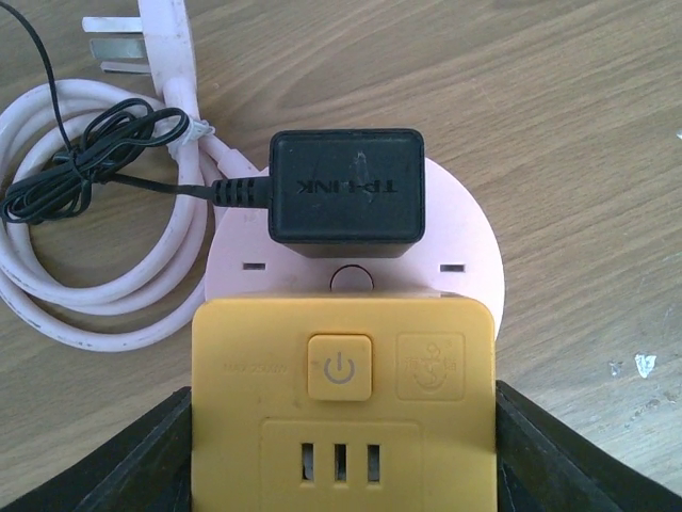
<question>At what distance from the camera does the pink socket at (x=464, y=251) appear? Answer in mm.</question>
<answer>137 mm</answer>
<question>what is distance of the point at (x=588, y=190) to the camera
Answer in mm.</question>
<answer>164 mm</answer>
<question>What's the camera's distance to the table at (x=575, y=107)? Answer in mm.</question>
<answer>167 mm</answer>
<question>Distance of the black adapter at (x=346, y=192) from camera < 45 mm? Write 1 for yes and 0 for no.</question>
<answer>0</answer>
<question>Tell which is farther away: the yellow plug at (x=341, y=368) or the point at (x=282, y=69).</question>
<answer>The point at (x=282, y=69)</answer>
